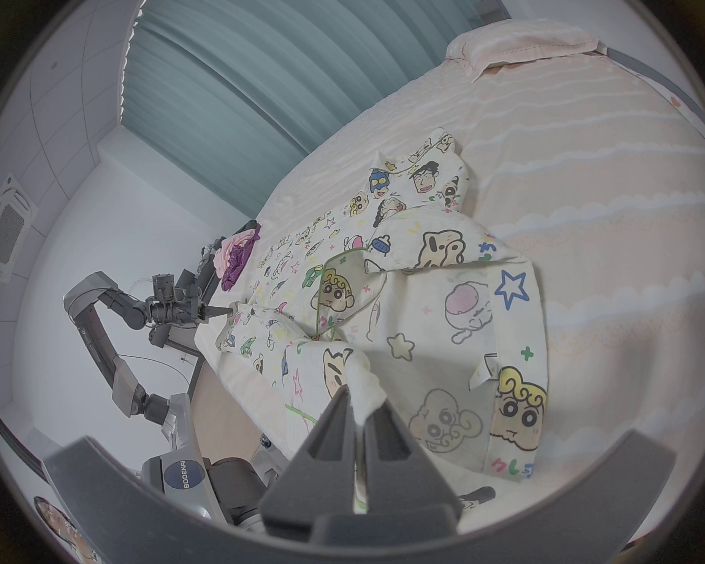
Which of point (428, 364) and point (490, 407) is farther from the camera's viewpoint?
point (428, 364)

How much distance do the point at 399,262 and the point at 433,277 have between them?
1.31 inches

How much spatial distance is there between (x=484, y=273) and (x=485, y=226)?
0.053 meters

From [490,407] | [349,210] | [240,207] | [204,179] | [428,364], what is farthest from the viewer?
[240,207]

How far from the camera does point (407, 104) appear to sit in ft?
1.593

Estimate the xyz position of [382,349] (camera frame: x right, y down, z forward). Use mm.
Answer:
(24, 54, 150)

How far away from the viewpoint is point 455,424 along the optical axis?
0.315 feet

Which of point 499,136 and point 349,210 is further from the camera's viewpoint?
point 349,210

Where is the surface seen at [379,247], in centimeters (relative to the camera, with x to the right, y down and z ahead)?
(2.5, -3.3, 18.5)

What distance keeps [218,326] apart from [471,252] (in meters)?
0.782

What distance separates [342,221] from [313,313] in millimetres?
179

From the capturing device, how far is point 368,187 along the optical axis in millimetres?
299

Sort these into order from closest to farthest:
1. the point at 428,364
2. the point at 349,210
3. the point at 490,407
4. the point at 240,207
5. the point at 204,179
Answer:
the point at 490,407 → the point at 428,364 → the point at 349,210 → the point at 204,179 → the point at 240,207

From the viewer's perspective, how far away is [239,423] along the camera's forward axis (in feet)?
3.732

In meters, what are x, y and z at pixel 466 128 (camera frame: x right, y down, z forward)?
(0.177, -0.239, 0.229)

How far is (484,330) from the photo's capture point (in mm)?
112

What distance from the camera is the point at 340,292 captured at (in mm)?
210

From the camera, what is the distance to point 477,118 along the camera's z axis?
22.2cm

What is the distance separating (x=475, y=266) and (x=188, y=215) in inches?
121.59

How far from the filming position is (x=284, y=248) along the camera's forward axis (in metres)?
0.475

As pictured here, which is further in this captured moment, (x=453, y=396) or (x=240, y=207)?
(x=240, y=207)

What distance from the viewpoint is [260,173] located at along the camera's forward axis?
185.8 cm

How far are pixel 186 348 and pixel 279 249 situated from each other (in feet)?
8.911
